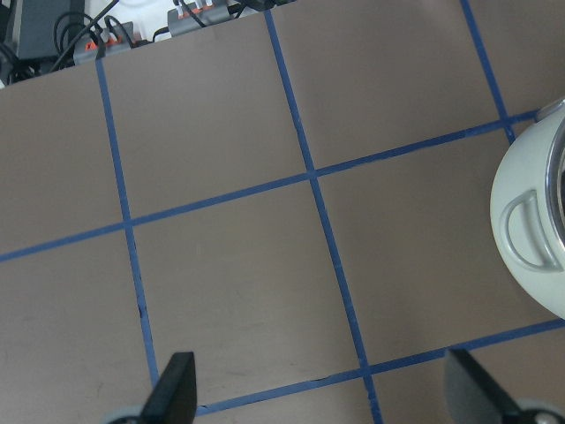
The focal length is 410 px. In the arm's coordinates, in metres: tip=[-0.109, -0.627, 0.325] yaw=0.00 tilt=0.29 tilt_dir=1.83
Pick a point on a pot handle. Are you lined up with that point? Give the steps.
Pot handle: at (550, 265)
Spot straight below the gripper: (318, 309)
Error right in the image ≈ 0.202 m
Error up in the image ≈ 0.042 m
Image right, in the arm's axes = (cos(yaw), sin(yaw)) = (cos(0.00), sin(0.00)) = (1.000, 0.000)
Image up, in the arm's axes = (-sin(yaw), cos(yaw)) = (0.000, 1.000)
Move = error right × image right + error up × image up = 0.202 × (1.000, 0.000) + 0.042 × (0.000, 1.000) = (0.202, 0.042) m
Target = tip + move = (-0.109, -0.627) + (0.202, 0.042) = (0.093, -0.585) m
Length of the move = √(0.202² + 0.042²) = 0.206 m
Lined up (within 0.02 m)? 0.206 ≥ 0.02, so no
